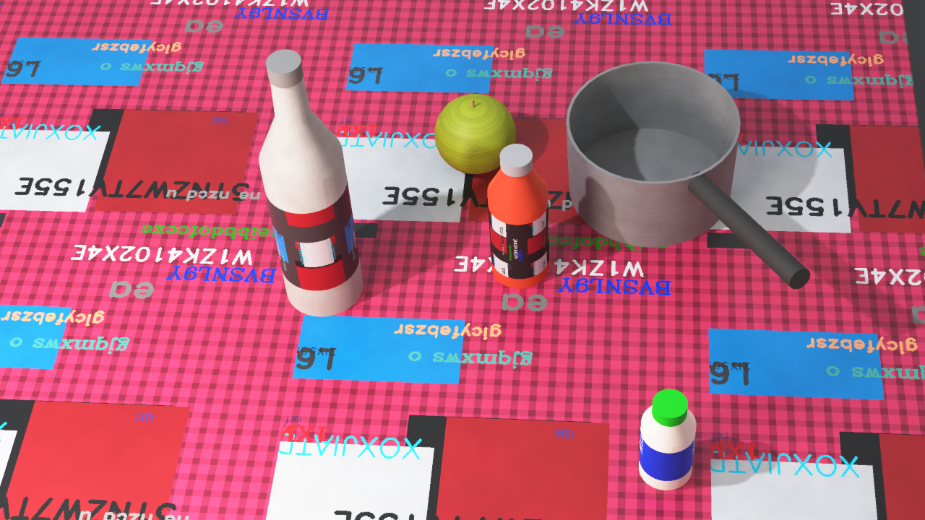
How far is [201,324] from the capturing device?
1.59 metres

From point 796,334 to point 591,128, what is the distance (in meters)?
0.31

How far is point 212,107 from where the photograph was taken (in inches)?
70.51

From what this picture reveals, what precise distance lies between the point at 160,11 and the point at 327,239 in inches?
20.61

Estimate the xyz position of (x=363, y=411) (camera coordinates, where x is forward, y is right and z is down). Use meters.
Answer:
(1.518, -0.092, 0.140)

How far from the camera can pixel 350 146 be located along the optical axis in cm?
174.1

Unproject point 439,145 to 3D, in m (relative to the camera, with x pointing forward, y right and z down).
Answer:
(1.673, -0.023, -0.117)

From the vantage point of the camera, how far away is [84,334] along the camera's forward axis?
1.59m

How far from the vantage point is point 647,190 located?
156.2cm

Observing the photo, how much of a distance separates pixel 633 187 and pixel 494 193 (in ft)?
0.46

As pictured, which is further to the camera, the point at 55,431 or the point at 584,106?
the point at 584,106

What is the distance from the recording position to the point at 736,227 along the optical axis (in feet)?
4.93

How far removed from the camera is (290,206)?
1.47 metres

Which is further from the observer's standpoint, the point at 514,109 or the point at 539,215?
the point at 514,109

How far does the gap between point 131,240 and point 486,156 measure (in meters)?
0.37

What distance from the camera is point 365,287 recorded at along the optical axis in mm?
1614
